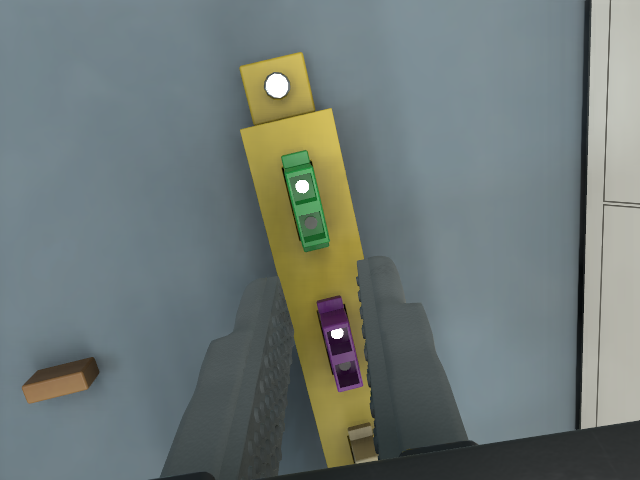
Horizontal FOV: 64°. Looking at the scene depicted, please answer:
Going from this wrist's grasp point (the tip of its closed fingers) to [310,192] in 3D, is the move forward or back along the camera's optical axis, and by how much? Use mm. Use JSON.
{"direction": "forward", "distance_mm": 21}

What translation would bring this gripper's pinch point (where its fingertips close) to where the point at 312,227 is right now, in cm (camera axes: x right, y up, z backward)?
(-0.4, 2.1, -2.2)

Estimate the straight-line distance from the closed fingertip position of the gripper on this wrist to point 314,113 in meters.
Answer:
0.063

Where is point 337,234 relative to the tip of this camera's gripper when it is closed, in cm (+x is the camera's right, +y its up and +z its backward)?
(0.5, 1.9, -3.1)

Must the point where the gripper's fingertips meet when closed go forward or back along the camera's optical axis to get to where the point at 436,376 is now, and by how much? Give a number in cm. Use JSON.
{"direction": "back", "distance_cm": 5.9}

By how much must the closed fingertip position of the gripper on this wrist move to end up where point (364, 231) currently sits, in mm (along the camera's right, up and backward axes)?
(17, 20, -55)

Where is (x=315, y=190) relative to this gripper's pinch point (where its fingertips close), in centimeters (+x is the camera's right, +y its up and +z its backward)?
(-0.3, 3.3, -1.2)

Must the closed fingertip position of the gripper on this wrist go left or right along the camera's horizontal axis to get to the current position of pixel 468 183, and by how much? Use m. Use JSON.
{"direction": "right", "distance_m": 0.058}

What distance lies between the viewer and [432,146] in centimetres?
20.1

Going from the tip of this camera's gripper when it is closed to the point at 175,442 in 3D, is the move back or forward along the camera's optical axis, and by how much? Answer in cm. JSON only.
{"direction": "back", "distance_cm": 5.9}

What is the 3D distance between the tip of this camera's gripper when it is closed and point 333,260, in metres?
0.035

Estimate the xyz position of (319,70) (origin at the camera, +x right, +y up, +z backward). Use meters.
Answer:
(0.000, 0.063, -0.191)

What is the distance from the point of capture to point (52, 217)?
0.196 meters

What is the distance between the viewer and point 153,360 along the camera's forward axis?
212 millimetres

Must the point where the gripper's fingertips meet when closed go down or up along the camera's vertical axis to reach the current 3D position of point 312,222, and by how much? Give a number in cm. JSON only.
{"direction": "up", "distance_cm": 2.3}

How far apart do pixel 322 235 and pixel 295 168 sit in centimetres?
2.4

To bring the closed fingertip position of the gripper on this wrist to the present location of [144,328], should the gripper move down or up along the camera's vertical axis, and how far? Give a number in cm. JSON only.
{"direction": "down", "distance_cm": 1.9}

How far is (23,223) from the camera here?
0.195 metres
